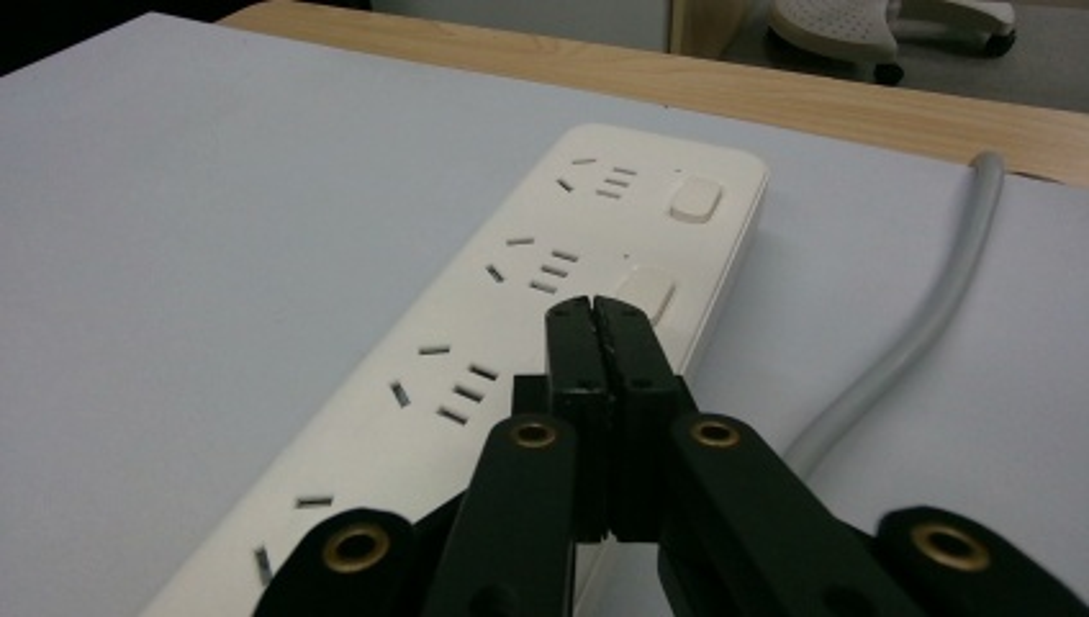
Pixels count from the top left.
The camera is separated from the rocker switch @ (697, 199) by 159 millimeters.
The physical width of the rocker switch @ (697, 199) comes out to 12 millimeters.
